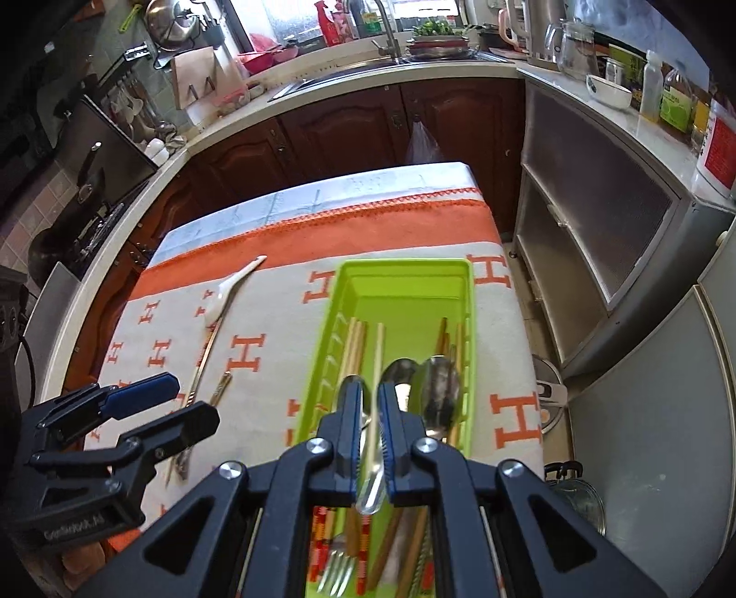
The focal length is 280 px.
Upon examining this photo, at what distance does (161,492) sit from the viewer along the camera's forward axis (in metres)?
0.21

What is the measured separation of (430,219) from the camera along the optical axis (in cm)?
32.5

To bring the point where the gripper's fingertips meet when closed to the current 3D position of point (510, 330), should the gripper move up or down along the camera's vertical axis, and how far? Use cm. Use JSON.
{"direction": "up", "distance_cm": 2.5}

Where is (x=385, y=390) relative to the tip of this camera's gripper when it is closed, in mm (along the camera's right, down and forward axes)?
(6, -6, -15)

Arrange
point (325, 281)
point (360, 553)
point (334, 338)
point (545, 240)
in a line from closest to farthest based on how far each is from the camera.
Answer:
point (360, 553)
point (334, 338)
point (325, 281)
point (545, 240)

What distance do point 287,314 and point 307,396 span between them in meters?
0.13

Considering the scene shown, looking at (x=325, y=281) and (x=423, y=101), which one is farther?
(x=423, y=101)

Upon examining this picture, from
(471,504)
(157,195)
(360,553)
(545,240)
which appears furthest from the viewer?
(545,240)

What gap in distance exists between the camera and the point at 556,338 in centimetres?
70.3

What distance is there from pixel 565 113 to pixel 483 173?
0.43 meters

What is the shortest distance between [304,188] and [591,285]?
2.081ft

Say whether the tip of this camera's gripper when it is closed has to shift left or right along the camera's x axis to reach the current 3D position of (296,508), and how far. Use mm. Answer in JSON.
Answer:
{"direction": "left", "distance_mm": 18}

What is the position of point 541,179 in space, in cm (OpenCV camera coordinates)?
(48.8, -38.9, 62.0)

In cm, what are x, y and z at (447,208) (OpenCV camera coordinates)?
(10.0, -13.7, 32.9)

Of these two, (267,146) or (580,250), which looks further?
(267,146)

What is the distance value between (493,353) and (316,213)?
30.6cm

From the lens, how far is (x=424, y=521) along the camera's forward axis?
0.522 ft

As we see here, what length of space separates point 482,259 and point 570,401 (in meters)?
0.66

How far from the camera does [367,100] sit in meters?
0.62

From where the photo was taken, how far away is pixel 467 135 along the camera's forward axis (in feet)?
2.29

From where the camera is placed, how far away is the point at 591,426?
0.50 meters

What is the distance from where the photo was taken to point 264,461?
0.22 meters

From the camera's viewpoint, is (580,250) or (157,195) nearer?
(580,250)

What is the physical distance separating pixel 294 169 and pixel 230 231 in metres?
0.51

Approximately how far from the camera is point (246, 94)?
2.669 ft

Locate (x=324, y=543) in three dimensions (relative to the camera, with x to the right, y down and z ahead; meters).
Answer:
(-0.034, 0.173, 0.162)

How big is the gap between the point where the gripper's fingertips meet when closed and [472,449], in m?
0.12
